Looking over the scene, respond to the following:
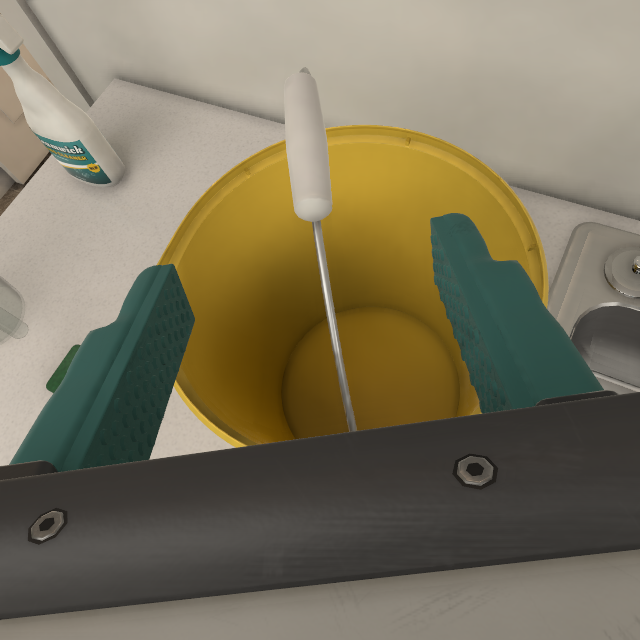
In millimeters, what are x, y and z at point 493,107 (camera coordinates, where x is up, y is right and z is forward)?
(243, 198, 609)

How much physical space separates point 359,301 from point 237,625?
0.600 meters

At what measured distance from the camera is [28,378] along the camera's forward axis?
69.2cm

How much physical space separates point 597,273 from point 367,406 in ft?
1.027

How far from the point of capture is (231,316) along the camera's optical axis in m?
0.504

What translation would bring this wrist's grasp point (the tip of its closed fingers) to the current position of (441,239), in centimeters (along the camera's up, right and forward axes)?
(0.6, 3.4, -2.1)

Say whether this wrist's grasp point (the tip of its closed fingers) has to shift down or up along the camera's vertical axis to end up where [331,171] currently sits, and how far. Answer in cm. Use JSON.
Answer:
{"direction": "up", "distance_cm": 11.7}

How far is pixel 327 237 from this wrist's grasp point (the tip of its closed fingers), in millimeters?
396

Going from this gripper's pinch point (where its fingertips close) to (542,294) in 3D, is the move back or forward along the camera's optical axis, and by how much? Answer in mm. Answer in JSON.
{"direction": "forward", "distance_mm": 204}

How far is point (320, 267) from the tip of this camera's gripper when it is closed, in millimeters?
98

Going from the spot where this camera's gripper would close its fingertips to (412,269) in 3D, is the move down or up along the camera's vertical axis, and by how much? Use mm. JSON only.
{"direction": "up", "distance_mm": 39}

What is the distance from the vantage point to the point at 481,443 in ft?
0.202

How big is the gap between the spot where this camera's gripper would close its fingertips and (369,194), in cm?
35.9

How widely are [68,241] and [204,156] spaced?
23.6cm

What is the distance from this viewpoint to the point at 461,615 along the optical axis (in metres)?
0.046

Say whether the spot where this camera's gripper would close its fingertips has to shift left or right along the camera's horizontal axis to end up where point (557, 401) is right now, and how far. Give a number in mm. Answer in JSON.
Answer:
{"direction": "right", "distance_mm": 39}

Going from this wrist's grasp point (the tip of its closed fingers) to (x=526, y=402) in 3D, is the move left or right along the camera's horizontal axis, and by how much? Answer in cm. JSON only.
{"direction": "right", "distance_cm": 3.6}

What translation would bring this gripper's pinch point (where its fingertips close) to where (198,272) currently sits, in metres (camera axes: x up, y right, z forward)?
(0.026, -0.097, 0.293)

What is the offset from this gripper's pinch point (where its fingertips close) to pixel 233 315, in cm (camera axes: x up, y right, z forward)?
(-1.0, -7.8, 35.5)

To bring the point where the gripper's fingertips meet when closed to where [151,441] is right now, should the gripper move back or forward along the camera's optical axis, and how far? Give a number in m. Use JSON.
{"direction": "back", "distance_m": 0.035}
